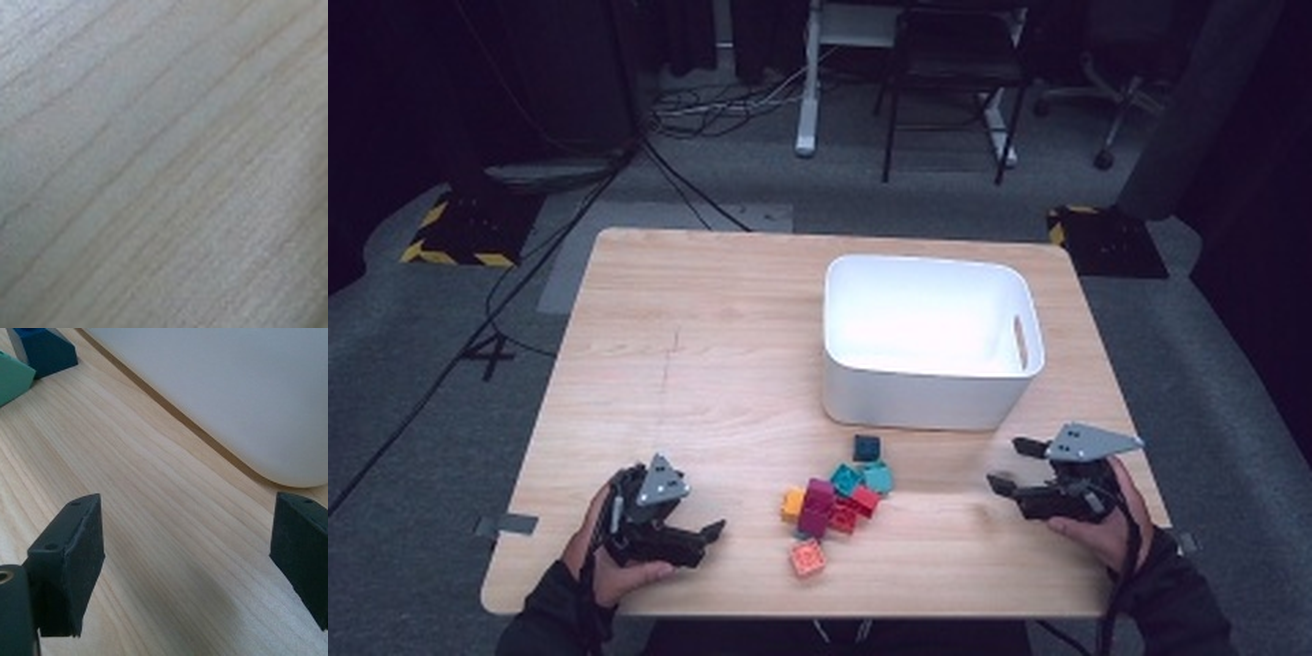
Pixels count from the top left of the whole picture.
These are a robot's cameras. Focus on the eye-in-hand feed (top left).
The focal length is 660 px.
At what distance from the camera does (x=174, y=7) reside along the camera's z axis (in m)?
0.111

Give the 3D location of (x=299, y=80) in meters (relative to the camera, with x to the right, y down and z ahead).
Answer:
(0.022, -0.014, 0.109)

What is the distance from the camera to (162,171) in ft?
0.334

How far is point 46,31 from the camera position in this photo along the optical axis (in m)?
0.107

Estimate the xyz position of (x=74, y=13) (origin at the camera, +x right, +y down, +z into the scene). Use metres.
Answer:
(-0.015, -0.025, 0.108)

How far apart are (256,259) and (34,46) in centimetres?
4.8

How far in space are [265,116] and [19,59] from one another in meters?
0.041

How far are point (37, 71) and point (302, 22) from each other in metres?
0.045

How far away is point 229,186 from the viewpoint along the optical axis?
102mm

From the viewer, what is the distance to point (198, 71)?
107 millimetres

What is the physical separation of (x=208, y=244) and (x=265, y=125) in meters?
0.021

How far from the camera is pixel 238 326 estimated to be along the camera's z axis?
9.6 cm

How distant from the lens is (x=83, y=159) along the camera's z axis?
10.1 cm

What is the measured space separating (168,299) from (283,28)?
1.91 inches

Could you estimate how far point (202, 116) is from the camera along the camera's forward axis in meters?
0.105

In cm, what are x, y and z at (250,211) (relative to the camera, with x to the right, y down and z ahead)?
(1.3, 0.7, 10.2)

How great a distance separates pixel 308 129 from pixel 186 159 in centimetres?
2.0

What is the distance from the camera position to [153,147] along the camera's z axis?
0.103 meters
